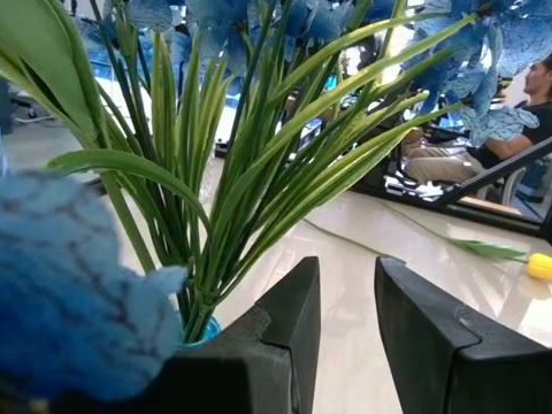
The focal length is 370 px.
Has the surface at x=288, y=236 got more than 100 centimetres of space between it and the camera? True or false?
false
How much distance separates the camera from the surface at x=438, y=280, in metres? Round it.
It's 0.48 metres away.
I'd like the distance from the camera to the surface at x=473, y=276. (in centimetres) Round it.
It's about 50 centimetres away.
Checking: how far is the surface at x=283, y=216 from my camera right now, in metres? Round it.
That's 0.15 metres.
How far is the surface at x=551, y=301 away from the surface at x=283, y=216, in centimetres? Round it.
They're about 50 centimetres apart.
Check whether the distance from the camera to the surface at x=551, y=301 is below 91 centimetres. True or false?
true
